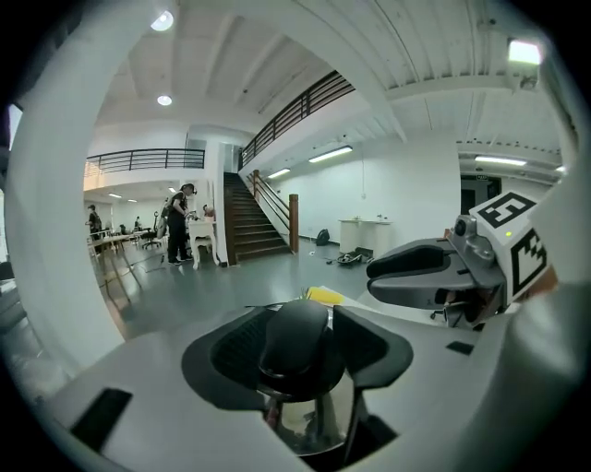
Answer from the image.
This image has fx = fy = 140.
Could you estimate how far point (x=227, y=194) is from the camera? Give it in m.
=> Around 2.070 meters.
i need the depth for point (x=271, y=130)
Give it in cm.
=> Somewhere near 367.8 centimeters.
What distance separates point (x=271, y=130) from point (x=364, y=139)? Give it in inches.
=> My estimate is 110.8 inches.
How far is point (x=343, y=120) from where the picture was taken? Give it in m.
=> Estimated at 1.823 meters.
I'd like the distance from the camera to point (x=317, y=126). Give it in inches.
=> It's roughly 85.9 inches from the lens.
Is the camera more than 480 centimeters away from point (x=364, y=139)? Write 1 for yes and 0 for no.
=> 0
